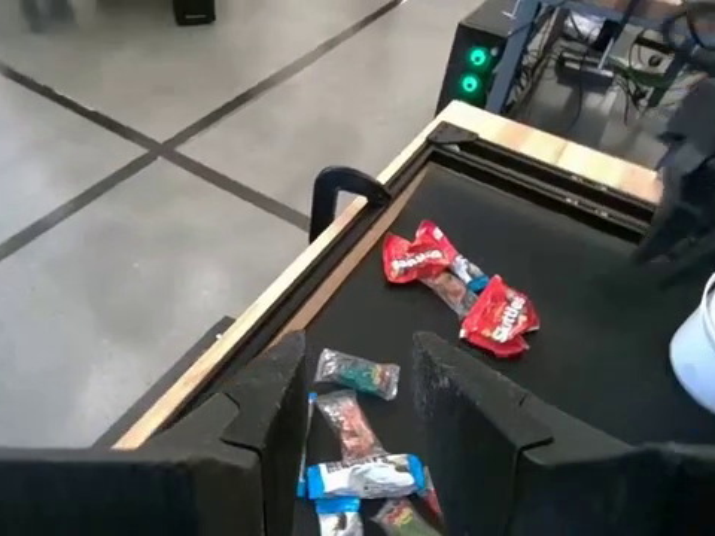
[request] How far from the camera would you say the red candies located at <496, 317> is in meters? Tell me briefly.
[reply] About 0.50 m from the camera.
[request] The surface at <285, 218> — depth in meters? Answer in a sentence.
[reply] It's 1.88 m away.
[request] At what distance from the camera does the surface at <72, 344> appear in meters? Answer in a sentence.
[reply] It's roughly 1.39 m from the lens.
